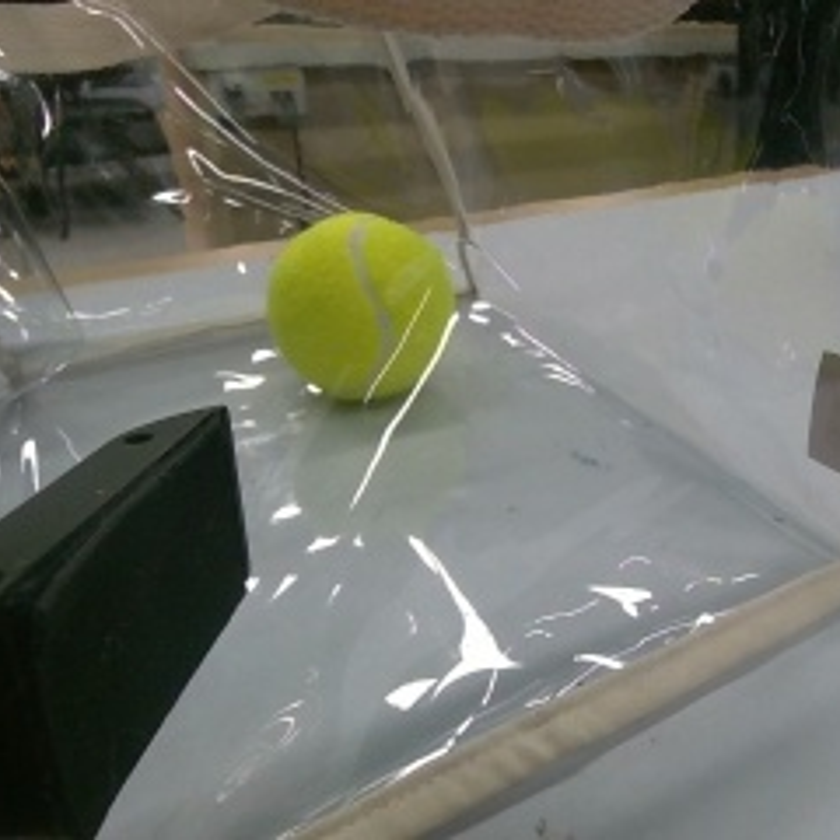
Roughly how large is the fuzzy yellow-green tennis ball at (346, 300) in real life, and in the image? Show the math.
Real size ≈ 6.6 cm
Edges: (274, 264), (440, 347)
Apparent size = √((440 − 274)² + (347 − 264)²) = 186 px
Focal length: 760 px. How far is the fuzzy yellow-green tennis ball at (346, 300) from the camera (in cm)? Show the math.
Distance = focal length × real size ÷ apparent size = 760 × 6.6 ÷ 186 = 27.0 cm
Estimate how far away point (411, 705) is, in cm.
16.5
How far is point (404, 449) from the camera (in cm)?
25.7
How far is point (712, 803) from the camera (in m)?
0.144
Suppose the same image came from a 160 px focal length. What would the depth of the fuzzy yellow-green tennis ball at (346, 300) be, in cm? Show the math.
Distance = focal length × real size ÷ apparent size = 160 × 6.6 ÷ 186 = 5.7 cm
